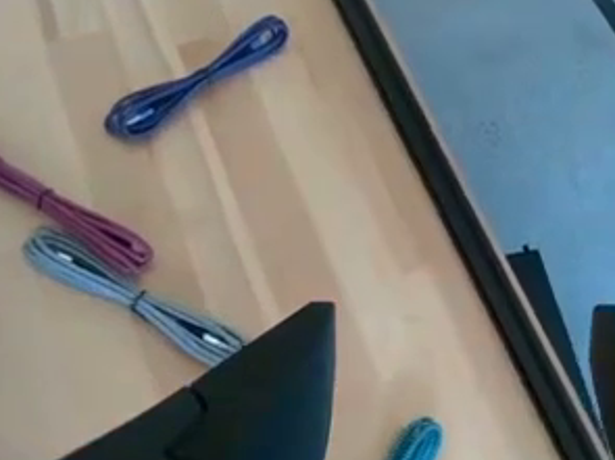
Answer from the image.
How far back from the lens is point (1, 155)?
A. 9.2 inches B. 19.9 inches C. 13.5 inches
B.
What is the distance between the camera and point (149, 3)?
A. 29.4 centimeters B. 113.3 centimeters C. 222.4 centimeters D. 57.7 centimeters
D.
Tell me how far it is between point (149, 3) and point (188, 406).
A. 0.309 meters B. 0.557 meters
B.
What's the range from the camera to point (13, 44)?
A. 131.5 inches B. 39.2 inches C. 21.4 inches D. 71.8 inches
C.
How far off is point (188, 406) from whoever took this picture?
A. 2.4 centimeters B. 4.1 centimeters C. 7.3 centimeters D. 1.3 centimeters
C.
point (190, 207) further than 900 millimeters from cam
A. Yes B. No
B.
